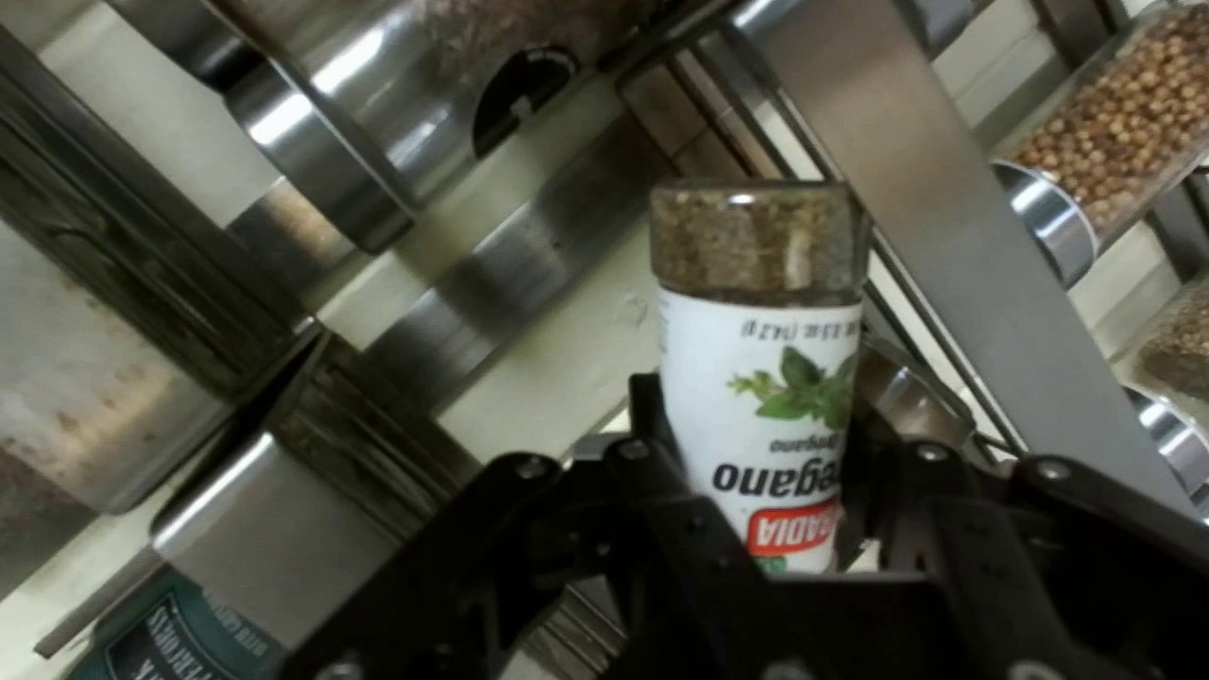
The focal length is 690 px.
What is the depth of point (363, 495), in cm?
11.9
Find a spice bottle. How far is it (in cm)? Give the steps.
Position in the image: (757, 242)
Edges: (661, 375), (854, 378)
Apparent size = √((854 − 661)² + (378 − 375)²) = 193 px
Real size ≈ 3.7 cm
Distance = focal length × real size ÷ apparent size = 690 × 3.7 ÷ 193 = 13.2 cm
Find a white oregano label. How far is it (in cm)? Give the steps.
Position in the image: (757, 371)
Edges: (672, 427), (843, 440)
Apparent size = √((843 − 672)² + (440 − 427)²) = 171 px
Real size ≈ 3.4 cm
Distance = focal length × real size ÷ apparent size = 690 × 3.4 ÷ 171 = 13.7 cm
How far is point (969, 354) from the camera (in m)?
0.137
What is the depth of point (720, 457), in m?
0.135
